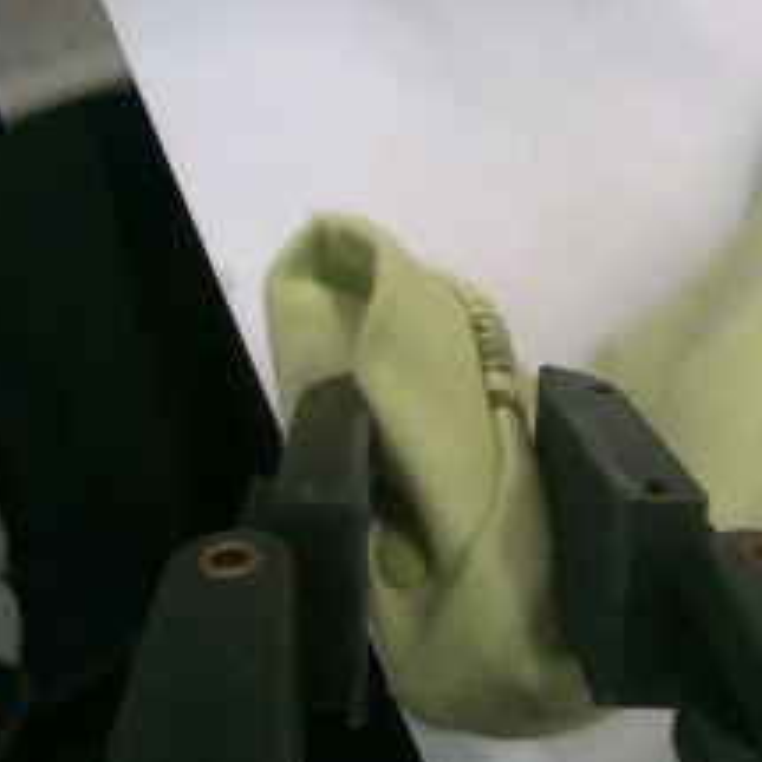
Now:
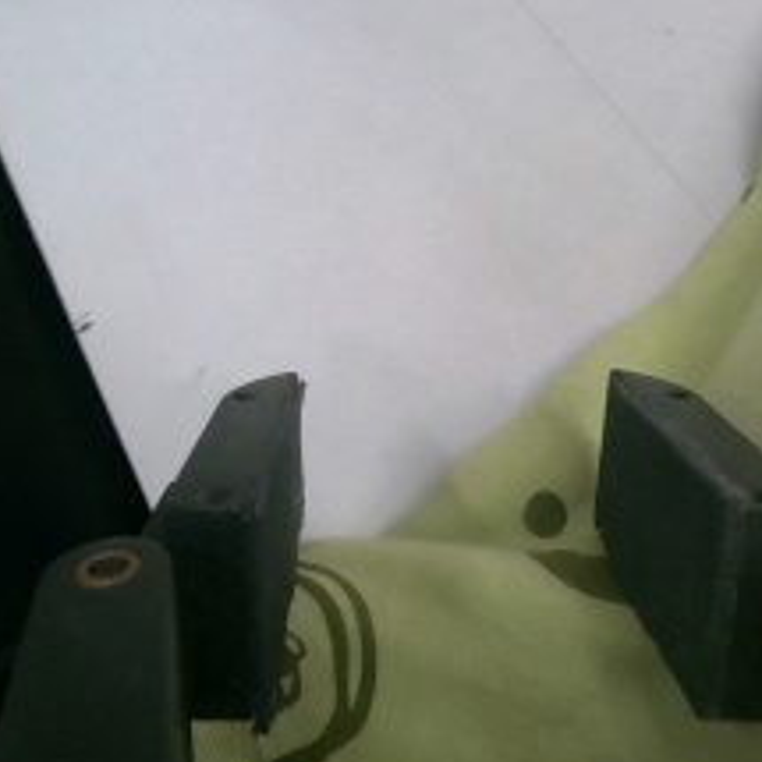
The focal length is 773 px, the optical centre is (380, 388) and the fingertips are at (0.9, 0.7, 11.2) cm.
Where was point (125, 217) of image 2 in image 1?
[265, 209]
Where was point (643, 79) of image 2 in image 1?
[676, 133]
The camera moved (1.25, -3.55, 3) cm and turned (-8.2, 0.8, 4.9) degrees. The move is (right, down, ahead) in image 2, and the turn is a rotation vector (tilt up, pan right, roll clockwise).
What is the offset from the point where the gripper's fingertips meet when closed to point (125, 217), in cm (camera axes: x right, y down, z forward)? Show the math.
Match in image 1: (265, 209)
Lens distortion: small
Without the rotation = (265, 209) rotated by (8.2, -0.8, -4.9) degrees = (228, 99)
Shift in y = 99 − 217 = -118 px
Pixels from centre = 99 − 388 = -289 px
Depth = (focal length × move down − pixels from centre × move ahead) / shift = (773 × (-3.55) − (-289) × 3) / (-118) = (-2744.15 − (-867)) / (-118) = -1877.15 / (-118) = 15.9 cm
Right of the camera = (x − centre x) × depth / focal length = (125 − 380) × 15.9 / 773 = -5.2 cm
Down from the camera = (y − centre y) × depth / focal length = (217 − 388) × 15.9 / 773 = -3.5 cm
From the fingertips = (right, down, depth) − fingertips = (-5.2, -3.5, 15.9) − (0.9, 0.7, 11.2) = (-6.1, -4.2, 4.7) cm
Would closing now pinch that exact spot? no
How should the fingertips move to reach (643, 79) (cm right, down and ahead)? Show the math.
Match in image 1: (676, 133)
Lens distortion: small
Without the rotation = (676, 133) rotated by (8.2, -0.8, -4.9) degrees = (653, -21)
Shift in y = -21 − 79 = -100 px
Pixels from centre = -21 − 388 = -409 px
Depth = (focal length × move down − pixels from centre × move ahead) / shift = (773 × (-3.55) − (-409) × 3) / (-100) = (-2744.15 − (-1227)) / (-100) = -1517.15 / (-100) = 15.2 cm
Right of the camera = (x − centre x) × depth / focal length = (643 − 380) × 15.2 / 773 = 5.2 cm
Down from the camera = (y − centre y) × depth / focal length = (79 − 388) × 15.2 / 773 = -6.1 cm
From the fingertips = (right, down, depth) − fingertips = (5.2, -6.1, 15.2) − (0.9, 0.7, 11.2) = (4.3, -6.8, 4.0) cm
Would closing now pinch that exact spot? no
